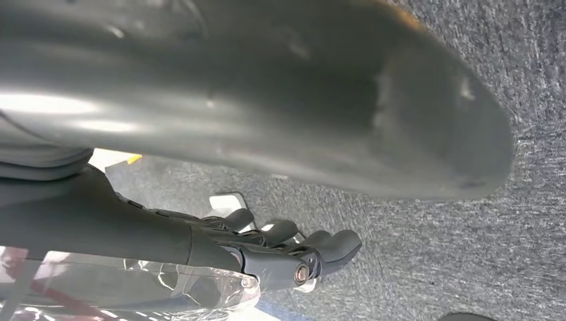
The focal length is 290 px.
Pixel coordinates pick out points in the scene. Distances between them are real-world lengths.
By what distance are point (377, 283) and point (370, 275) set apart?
33 millimetres

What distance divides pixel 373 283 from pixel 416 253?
23.6cm

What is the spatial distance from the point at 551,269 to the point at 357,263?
50.7 centimetres

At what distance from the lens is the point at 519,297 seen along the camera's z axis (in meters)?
0.64

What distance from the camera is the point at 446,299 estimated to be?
777mm

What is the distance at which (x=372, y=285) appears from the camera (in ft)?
3.17

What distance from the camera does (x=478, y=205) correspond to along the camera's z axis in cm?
62.1

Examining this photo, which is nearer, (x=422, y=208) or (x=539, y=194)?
(x=539, y=194)

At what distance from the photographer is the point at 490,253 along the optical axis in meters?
0.65

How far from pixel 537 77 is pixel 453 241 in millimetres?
399

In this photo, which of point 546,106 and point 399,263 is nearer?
point 546,106

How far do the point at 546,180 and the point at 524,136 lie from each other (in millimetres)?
91

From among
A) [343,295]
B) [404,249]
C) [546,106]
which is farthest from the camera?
[343,295]

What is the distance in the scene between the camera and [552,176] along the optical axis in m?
0.51

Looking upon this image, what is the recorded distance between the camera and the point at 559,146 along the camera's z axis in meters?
0.49

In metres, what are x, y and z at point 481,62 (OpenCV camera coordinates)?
(0.363, -0.185, 0.518)

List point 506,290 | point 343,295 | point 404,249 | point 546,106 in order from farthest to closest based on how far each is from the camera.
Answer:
point 343,295 → point 404,249 → point 506,290 → point 546,106

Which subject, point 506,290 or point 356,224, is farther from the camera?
point 356,224

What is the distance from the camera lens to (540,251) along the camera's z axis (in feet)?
1.88

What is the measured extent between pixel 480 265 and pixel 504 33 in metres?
0.51

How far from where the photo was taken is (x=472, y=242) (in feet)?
2.18

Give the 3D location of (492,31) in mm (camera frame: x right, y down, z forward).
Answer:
(363, -229, 490)

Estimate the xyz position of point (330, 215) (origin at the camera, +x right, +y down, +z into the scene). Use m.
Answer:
(0.163, 0.174, 0.973)
